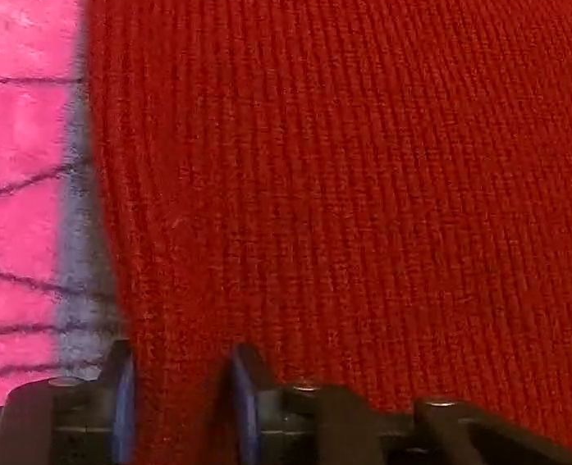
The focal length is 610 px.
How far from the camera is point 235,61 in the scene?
204 millimetres

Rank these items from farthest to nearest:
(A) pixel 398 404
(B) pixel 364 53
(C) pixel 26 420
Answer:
(B) pixel 364 53 → (A) pixel 398 404 → (C) pixel 26 420

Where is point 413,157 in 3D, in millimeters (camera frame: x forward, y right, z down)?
(206, 44, -25)

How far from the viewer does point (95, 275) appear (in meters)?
0.171

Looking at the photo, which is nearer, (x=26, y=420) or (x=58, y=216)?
(x=26, y=420)

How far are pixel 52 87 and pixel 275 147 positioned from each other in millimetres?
78

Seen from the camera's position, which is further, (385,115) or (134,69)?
(385,115)

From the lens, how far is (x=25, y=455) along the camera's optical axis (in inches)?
2.90

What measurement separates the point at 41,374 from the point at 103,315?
0.025 metres

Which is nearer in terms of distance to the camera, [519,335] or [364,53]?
[519,335]

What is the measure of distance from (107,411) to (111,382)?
1.0cm

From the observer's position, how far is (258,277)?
0.174 meters

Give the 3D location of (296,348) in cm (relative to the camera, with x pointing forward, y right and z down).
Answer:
(16.9, 0.3, 3.2)

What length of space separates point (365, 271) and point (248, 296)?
38 mm

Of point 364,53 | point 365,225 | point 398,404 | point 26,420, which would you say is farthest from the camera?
point 364,53

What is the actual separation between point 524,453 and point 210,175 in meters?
0.126

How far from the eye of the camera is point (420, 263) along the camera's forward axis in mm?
191

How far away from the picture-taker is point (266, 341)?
166 mm

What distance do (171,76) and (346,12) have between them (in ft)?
0.259

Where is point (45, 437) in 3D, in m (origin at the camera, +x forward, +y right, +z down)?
(0.079, -0.034, 0.030)

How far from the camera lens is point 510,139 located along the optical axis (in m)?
0.223

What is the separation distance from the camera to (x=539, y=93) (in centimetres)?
23.8

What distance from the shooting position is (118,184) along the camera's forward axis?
0.535 ft
